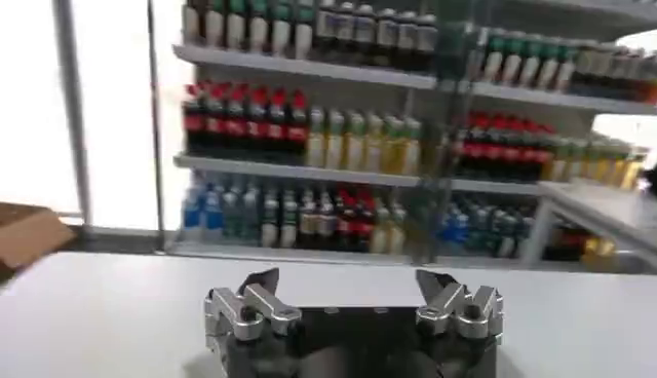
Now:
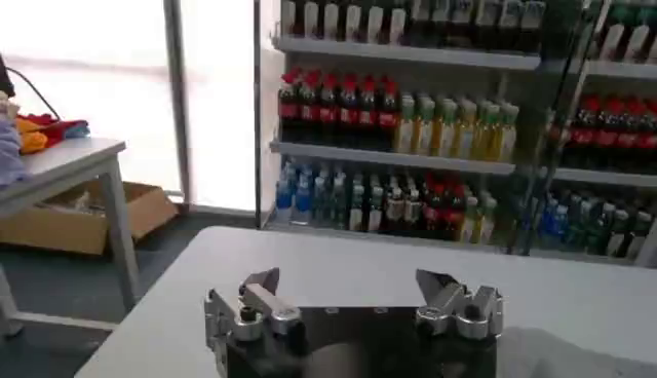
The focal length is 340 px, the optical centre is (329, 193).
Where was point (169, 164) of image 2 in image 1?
[67, 184]
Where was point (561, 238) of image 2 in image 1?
[463, 245]
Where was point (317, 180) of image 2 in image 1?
[228, 196]
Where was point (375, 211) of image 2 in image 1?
[288, 226]
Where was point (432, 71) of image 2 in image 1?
[344, 87]
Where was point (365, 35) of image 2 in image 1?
[272, 49]
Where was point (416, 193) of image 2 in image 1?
[330, 207]
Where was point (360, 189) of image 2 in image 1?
[273, 204]
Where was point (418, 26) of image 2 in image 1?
[324, 42]
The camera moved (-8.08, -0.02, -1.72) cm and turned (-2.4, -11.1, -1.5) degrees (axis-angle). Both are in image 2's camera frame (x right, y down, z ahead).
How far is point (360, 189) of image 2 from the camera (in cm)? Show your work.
Match in image 1: (273, 204)
Lens distortion: small
Without the rotation = (273, 204) rotated by (2.4, 11.1, 1.5) degrees = (339, 189)
Disparity in x = 339 − 360 = -21 px
Pixels from centre = 339 − 329 = 10 px
Depth = (focal length × move right − pixels from centre × move ahead) / disparity = (340 × (-8.08) − 10 × (-1.72)) / (-21) = (-2747.2 − (-17.2)) / (-21) = -2730 / (-21) = 130.0 cm
